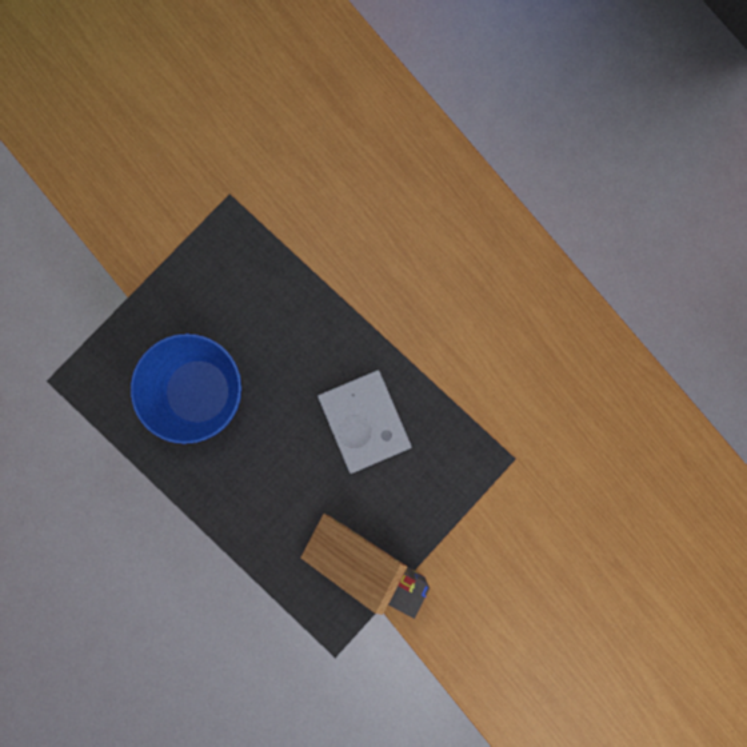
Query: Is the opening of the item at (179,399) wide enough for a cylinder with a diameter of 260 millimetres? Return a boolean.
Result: False
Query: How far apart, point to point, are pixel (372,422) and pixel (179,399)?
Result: 277 millimetres
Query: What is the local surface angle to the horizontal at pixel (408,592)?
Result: 0 deg
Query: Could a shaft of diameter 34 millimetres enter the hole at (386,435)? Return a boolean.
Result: False
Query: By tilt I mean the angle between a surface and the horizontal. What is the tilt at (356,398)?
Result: 1 deg
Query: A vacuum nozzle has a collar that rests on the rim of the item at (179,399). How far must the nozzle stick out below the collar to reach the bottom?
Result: 68 millimetres
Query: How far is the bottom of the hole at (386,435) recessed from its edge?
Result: 8 millimetres
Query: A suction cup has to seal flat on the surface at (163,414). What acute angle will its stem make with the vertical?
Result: 60 deg
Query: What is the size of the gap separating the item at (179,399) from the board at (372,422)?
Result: 109 millimetres
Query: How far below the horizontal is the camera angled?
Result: 85 deg
